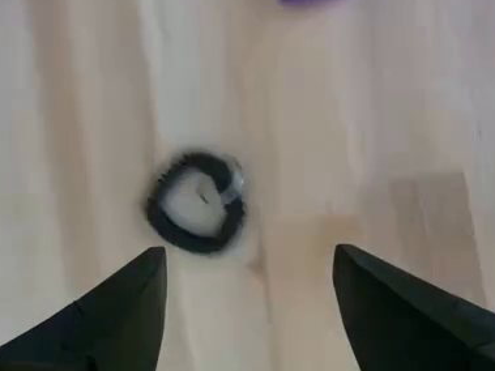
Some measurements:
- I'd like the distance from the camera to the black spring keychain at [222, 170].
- It's about 0.203 metres away.
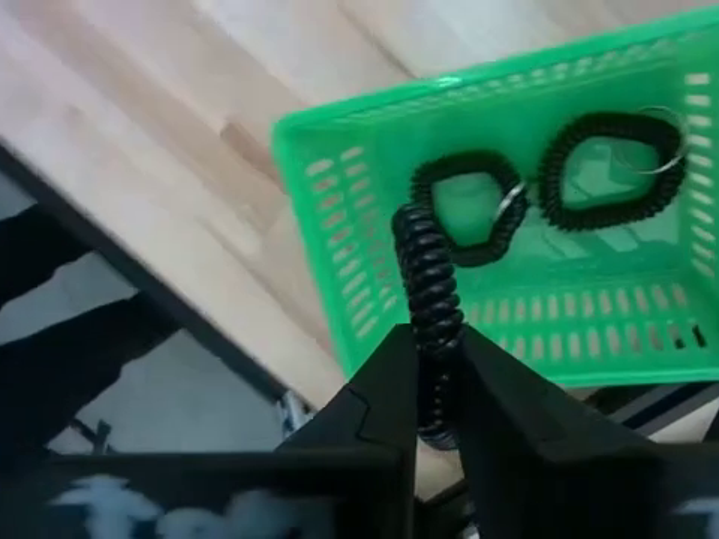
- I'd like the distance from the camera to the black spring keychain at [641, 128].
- It's about 0.178 metres away.
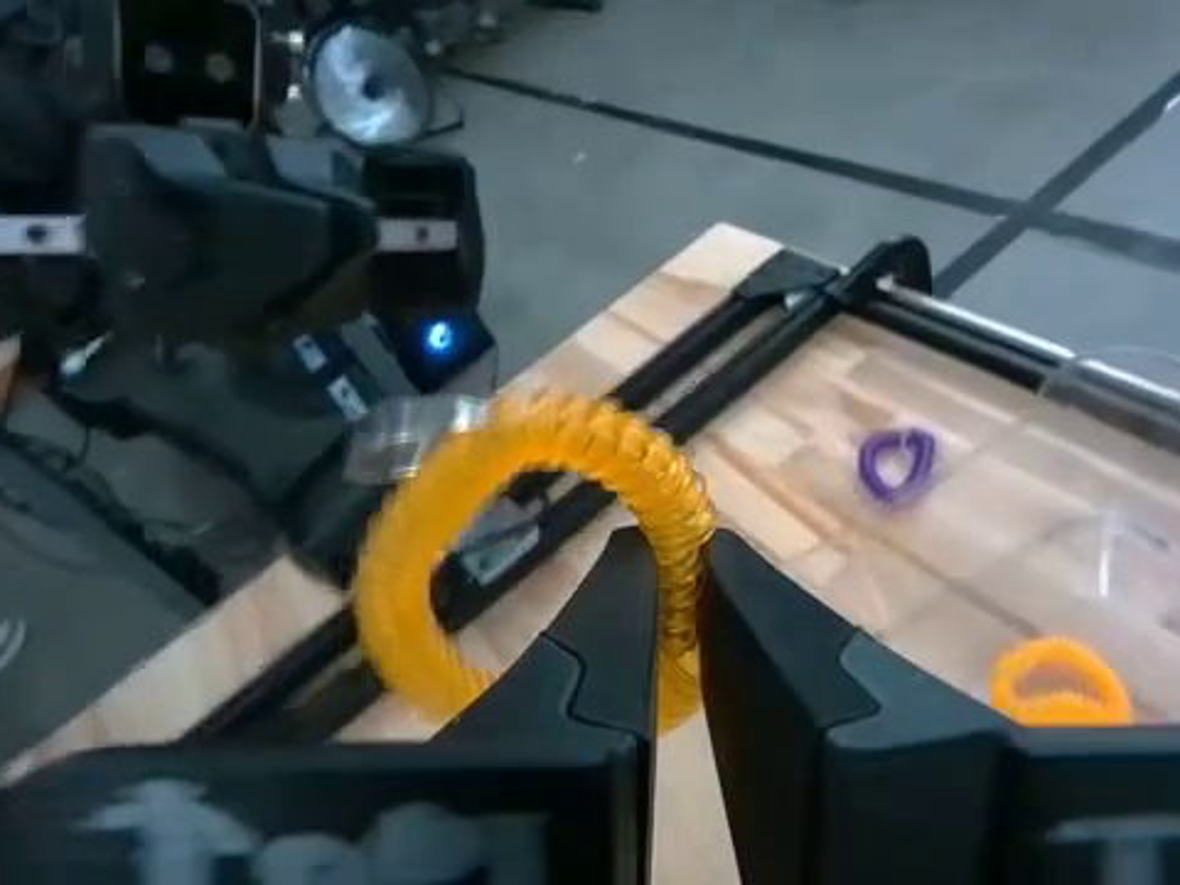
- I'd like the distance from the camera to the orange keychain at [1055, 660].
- It's about 0.376 metres away.
